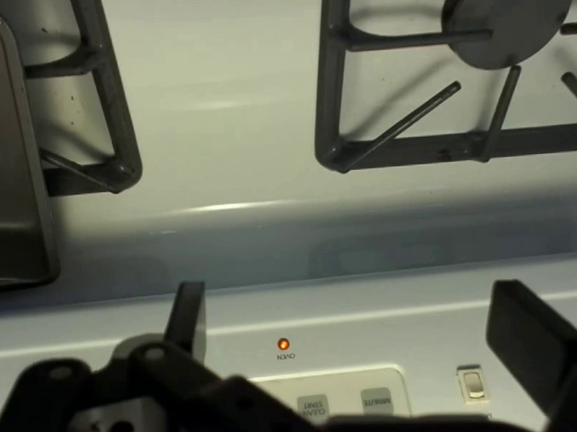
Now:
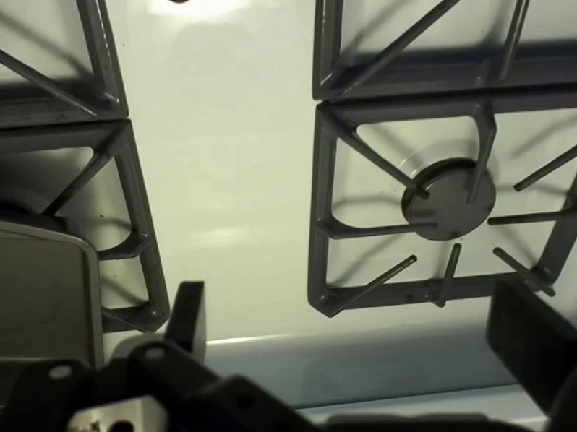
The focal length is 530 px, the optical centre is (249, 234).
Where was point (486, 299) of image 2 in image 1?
[541, 157]
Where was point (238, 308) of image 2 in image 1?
[228, 164]
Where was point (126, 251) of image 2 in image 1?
[72, 65]
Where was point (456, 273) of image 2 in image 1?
[506, 118]
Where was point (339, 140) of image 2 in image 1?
out of view
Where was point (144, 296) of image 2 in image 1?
[108, 148]
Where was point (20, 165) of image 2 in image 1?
out of view
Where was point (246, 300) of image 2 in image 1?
[238, 152]
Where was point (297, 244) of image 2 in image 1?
[303, 69]
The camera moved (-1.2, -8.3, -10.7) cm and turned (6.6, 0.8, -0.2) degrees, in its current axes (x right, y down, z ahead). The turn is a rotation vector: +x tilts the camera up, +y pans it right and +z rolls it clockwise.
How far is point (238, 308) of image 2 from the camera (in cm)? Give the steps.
In image 1: (228, 164)
Lens distortion: small
Corrected for the turn = (228, 164) rotated by (-6.6, -0.8, 0.2) degrees = (221, 225)
Shift in y = 225 - 308 = -83 px
Pixels from centre = 225 - 234 = -9 px
Depth = (focal length * move down - pixels from centre * move ahead) / shift = (530 * (-8.3) - (-9) * (-10.7)) / (-83) = (-4399 - 96.3) / (-83) = -4495.3 / (-83) = 54.2 cm
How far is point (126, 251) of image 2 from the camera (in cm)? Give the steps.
In image 1: (72, 65)
Lens distortion: small
Corrected for the turn = (72, 65) rotated by (-6.6, -0.8, 0.2) degrees = (70, 129)
Shift in y = 129 - 251 = -122 px
Pixels from centre = 129 - 234 = -105 px
Depth = (focal length * move down - pixels from centre * move ahead) / shift = (530 * (-8.3) - (-105) * (-10.7)) / (-122) = (-4399 - 1123.5) / (-122) = -5522.5 / (-122) = 45.3 cm
